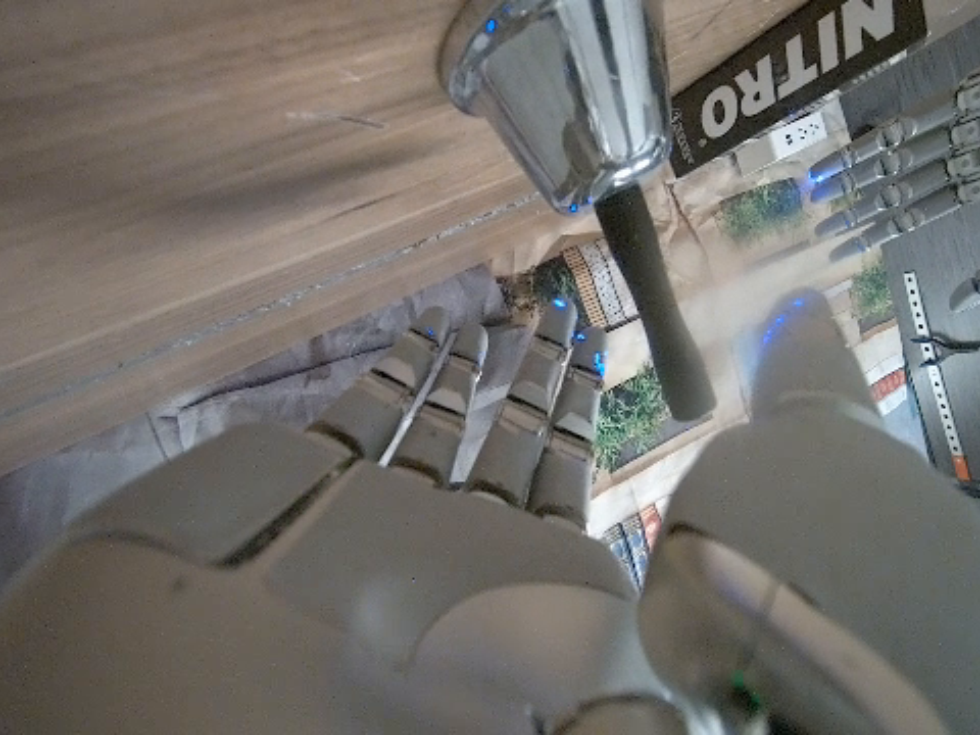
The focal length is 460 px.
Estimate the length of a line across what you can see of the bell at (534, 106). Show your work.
Actual size ≈ 6.2 cm
Endpoints: (456, 106), (668, 106)
Size in pixels = 668 − 456 = 212 px
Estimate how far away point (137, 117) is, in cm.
9.8
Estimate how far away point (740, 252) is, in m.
0.774
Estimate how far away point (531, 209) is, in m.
0.418
